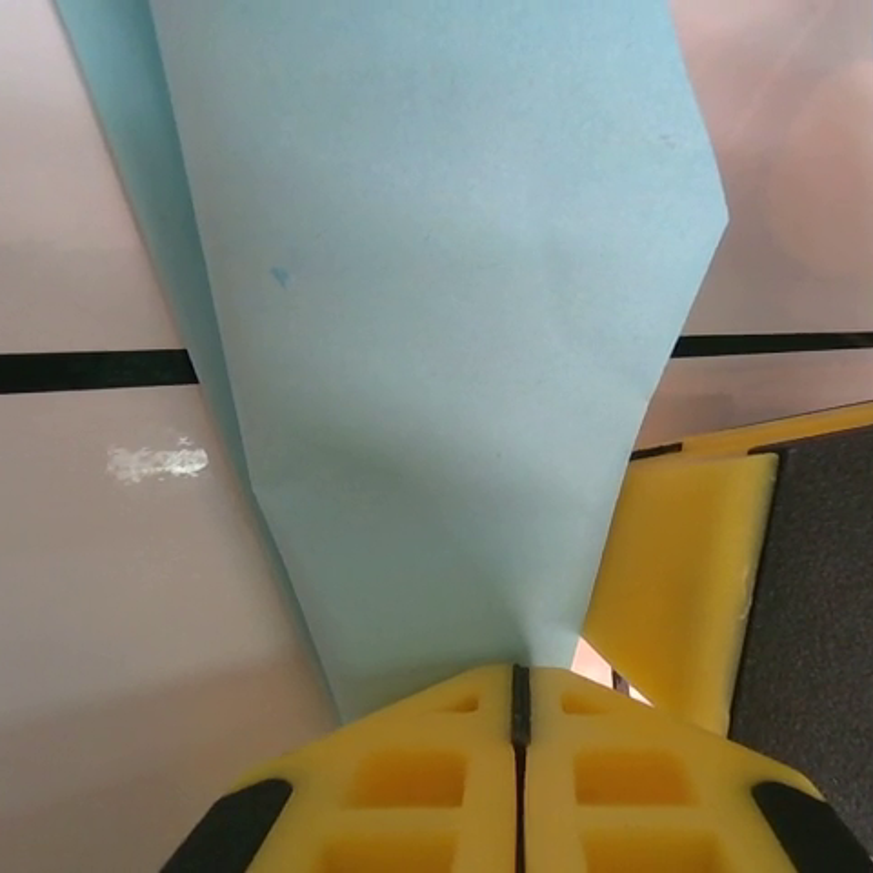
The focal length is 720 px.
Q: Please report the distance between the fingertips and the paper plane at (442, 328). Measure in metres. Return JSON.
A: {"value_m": 0.049}
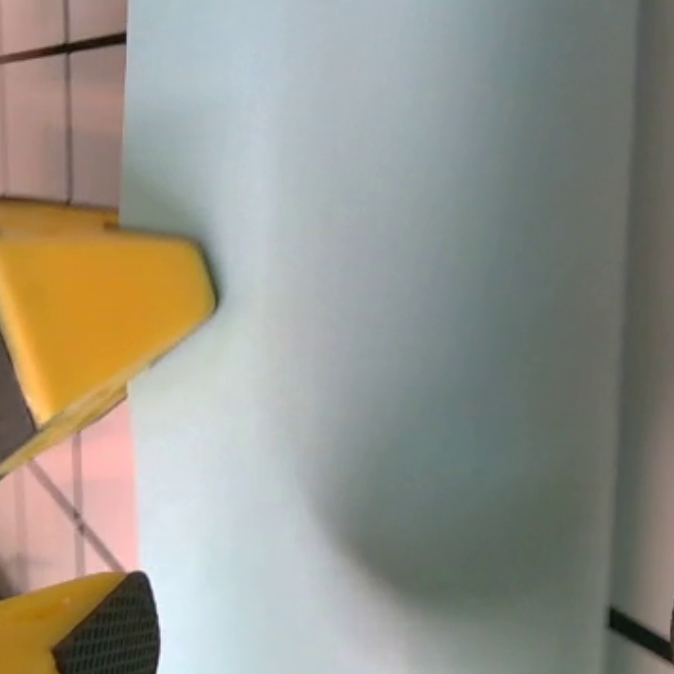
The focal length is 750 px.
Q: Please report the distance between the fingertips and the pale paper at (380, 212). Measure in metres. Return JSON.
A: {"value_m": 0.063}
